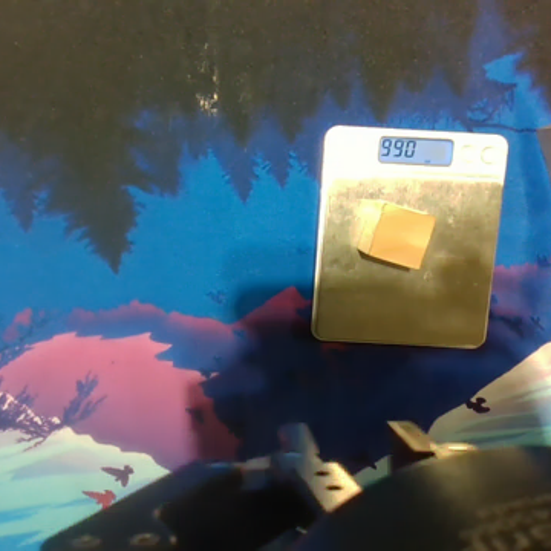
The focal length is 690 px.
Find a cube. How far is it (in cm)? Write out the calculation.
Location: (395, 236)
Edges: (382, 262), (398, 205)
Size in the image = √((398 − 382)² + (262 − 205)²) = 59 px
True size ≈ 3.2 cm
Distance from the camera = focal length × true size / size in the image = 690 × 3.2 / 59 = 37.4 cm
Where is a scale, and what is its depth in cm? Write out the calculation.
Location: (406, 314)
Edges: (402, 343), (416, 130)
Size in the image = √((416 − 402)² + (343 − 130)²) = 213 px
True size ≈ 12.5 cm
Distance from the camera = focal length × true size / size in the image = 690 × 12.5 / 213 = 40.5 cm
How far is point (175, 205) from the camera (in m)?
0.414
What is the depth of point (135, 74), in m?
0.402
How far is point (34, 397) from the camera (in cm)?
43.0
